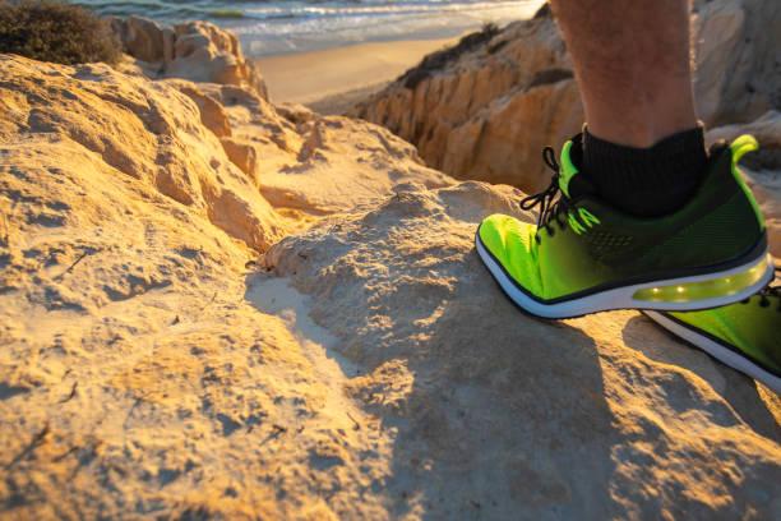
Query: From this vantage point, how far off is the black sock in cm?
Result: 50.0 cm
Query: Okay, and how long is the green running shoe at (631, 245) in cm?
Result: 28.1 cm
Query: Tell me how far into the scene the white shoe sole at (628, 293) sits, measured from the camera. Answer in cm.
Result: 54.8 cm
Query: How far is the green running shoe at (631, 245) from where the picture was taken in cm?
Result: 53.5 cm
